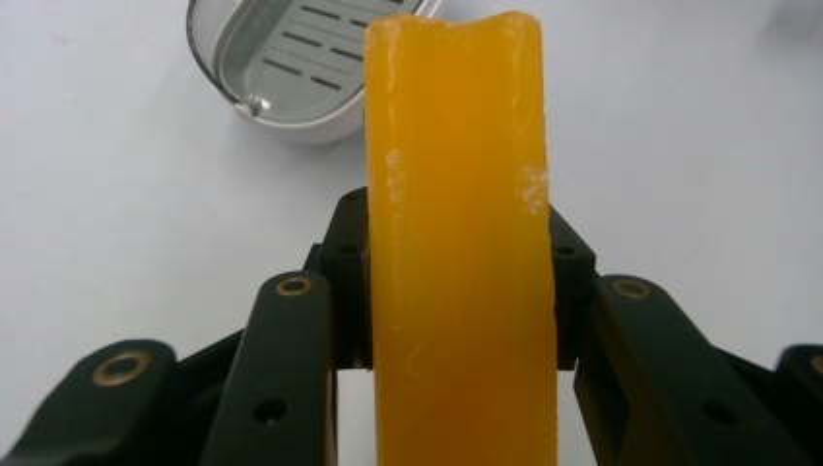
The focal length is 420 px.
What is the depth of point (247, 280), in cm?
20.8
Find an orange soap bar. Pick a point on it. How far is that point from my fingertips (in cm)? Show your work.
Where the fingertips would meet: at (430, 214), depth ≈ 10.8 cm
Orange soap bar: at (455, 129), depth ≈ 7.7 cm
Ahead = object depth - fingertip depth = 7.7 - 10.8 = -3.1 cm
Right of the fingertips ≈ 0.3 cm
Down from the fingertips ≈ -1.4 cm
Total distance = √(ahead² + right² + down²) = √((-3.1)² + 0.3² + (-1.4)²) = 3.4 cm
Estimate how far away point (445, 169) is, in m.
0.077
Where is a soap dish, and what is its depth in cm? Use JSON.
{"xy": [276, 47], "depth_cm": 18.1}
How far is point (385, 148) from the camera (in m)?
0.077
